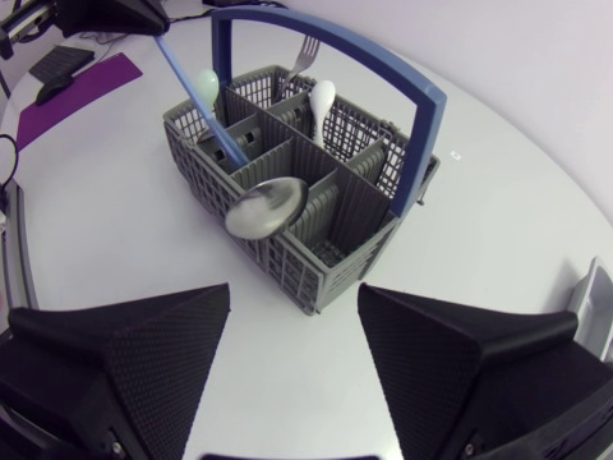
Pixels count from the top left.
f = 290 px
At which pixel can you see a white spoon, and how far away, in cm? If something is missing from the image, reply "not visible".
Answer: (322, 95), 27.3 centimeters
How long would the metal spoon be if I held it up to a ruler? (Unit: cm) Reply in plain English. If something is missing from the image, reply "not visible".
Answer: 4.6 centimeters.
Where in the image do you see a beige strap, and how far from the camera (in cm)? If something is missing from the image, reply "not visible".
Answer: not visible
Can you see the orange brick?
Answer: No
